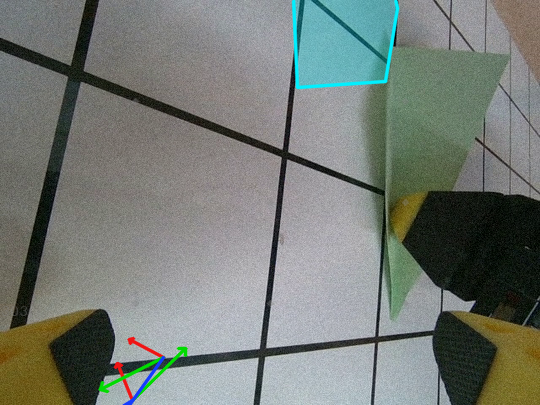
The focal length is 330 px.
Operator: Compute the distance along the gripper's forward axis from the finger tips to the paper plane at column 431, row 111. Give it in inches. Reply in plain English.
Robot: Looking down the gripper's axis, the fingertips are behind the paper plane at column 431, row 111 by 7.8 in.
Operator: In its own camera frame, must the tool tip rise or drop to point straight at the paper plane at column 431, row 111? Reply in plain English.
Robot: Judging by the wrist camera, the tool tip reaches alignment with the paper plane at column 431, row 111 by moving up.
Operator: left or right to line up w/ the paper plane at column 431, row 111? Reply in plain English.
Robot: With the gripper as reference, the paper plane at column 431, row 111 sits to the right.
